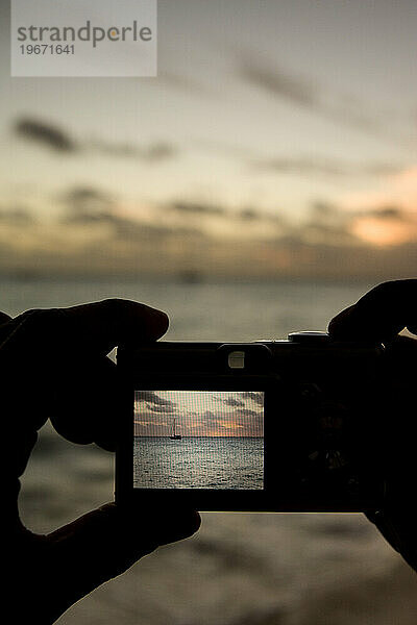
> For this image, determine the depth of pixel <236, 459>. [mm] Leave out the unit.
358
> Camera distance of the digital camera at <251, 424> in mm? Leave out the unit.
360
> depth of the camera lcd screen at <198, 440>
[mm] Leave out the unit.
362
> How far does the camera sit from pixel <121, 405> in mm? Leave out the unit.
349
> Give me the direct distance from the digital camera at <251, 424> to the camera lcd screen at <198, 440>. [mm] Leave out the unit.
21
> What's the distance between pixel <169, 515> and pixel <236, 459> in mm? Leave out the unit.
32
> Distance of pixel <169, 515> from the lens in mm? Leave out the unit.
349
> Taking depth into account, what's the distance between pixel <127, 401> and pixel <121, 405> in mm? Leave out the unit.
3
